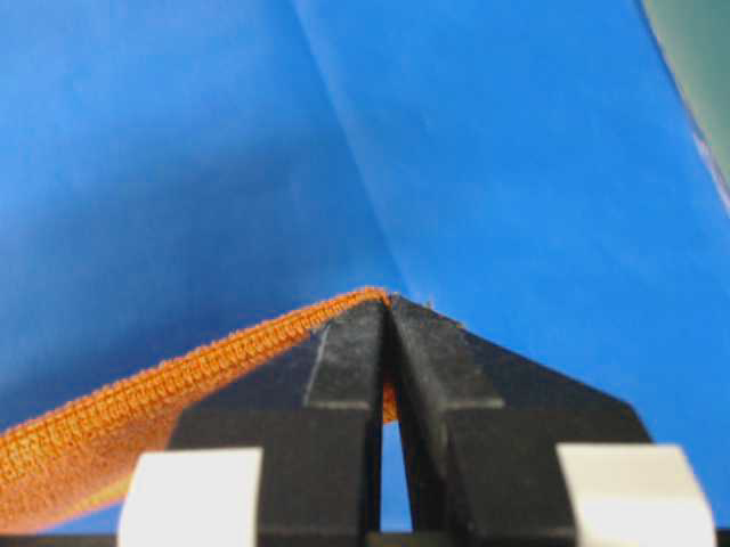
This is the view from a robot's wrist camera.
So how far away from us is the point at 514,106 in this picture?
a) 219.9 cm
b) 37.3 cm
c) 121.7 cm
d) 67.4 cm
b
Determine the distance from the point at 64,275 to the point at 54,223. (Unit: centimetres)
2.3 cm.
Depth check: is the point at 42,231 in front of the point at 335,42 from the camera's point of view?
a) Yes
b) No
a
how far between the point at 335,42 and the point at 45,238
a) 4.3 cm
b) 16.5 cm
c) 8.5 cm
b
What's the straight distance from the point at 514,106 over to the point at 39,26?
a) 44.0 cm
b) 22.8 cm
b
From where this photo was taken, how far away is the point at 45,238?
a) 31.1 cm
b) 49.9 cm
a
